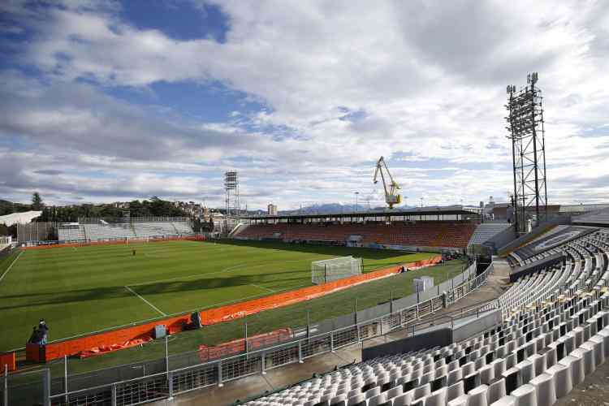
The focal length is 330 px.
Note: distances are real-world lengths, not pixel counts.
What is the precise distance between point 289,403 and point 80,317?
19.7 metres

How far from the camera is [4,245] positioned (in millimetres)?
58438

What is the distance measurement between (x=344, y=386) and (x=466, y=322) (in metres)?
5.17

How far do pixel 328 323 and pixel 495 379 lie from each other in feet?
27.7

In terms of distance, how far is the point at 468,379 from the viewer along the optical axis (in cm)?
522

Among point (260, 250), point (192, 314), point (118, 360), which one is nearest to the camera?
point (118, 360)

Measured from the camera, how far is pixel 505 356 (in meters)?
6.47

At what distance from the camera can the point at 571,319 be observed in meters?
7.65

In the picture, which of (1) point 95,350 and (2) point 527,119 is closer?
(1) point 95,350

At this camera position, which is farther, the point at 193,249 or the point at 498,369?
the point at 193,249

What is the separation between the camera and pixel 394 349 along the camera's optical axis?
1138cm

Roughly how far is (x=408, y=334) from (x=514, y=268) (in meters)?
23.3

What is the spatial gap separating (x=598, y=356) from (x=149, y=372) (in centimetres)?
1107

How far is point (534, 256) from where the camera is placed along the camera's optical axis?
1218 inches

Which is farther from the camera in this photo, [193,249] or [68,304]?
[193,249]

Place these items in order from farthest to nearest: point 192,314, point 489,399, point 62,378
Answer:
point 192,314 → point 62,378 → point 489,399

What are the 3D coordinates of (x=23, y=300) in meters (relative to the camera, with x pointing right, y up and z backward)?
(-21.21, -7.34, -24.84)

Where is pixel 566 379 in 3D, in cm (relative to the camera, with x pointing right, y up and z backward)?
(378, -255, -474)

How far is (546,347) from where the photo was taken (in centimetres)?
620

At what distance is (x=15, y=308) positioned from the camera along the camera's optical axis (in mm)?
22766

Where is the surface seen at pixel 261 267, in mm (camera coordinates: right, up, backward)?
(-4982, -7404, -37688)

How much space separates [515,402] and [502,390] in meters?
0.82

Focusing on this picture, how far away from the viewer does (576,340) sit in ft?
20.5
